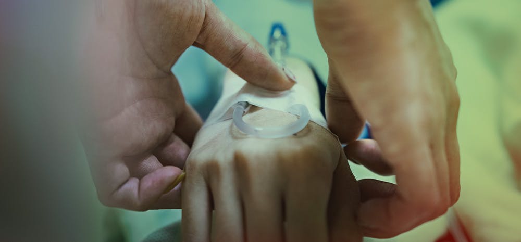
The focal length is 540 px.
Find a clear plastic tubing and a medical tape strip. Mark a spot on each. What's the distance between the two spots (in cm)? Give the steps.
Clear plastic tubing: at (271, 130), depth ≈ 25.6 cm
Medical tape strip: at (262, 100), depth ≈ 30.3 cm
Difference in the image plane ≈ 1.6 cm
Depth difference = 30.3 - 25.6 = 4.7 cm
Distance = √(difference in the image plane² + depth difference²) = √(1.6² + 4.7²) = 5.0 cm
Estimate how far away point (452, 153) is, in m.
0.226
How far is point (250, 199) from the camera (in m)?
0.237
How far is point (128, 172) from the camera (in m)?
0.290
